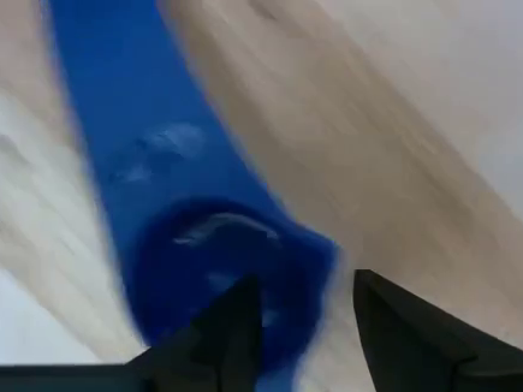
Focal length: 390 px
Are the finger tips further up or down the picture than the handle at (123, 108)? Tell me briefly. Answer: In the picture, the finger tips appear further down.
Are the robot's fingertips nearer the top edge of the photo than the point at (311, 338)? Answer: Yes.
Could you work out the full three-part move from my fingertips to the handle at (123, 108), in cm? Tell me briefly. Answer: Move 5.0 centimeters left, 4.8 centimeters up and 1.3 centimeters forward.
